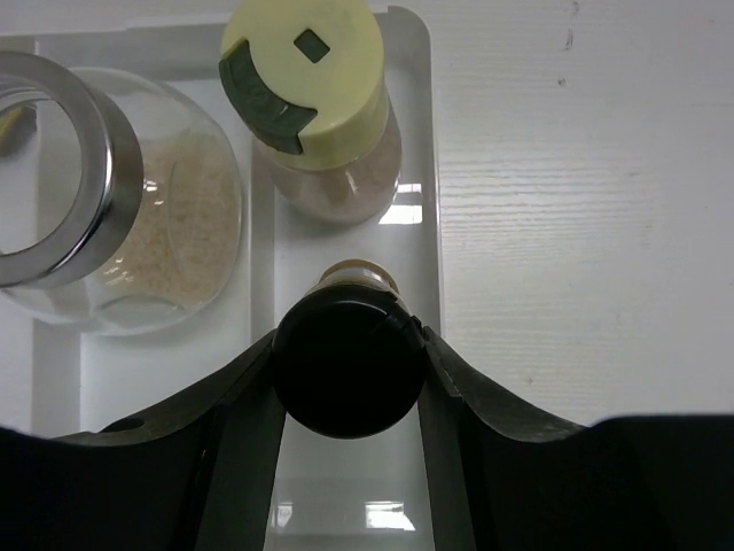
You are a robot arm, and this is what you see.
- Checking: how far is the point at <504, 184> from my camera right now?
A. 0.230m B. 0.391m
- A
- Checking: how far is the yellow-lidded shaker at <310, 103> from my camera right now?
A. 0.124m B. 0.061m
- A
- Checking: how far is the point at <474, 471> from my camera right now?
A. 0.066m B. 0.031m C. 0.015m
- A
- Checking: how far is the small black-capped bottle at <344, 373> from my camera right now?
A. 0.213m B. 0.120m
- B
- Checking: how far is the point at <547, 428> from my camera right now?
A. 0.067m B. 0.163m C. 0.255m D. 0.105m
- A
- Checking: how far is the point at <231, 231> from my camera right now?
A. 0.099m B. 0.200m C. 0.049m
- B
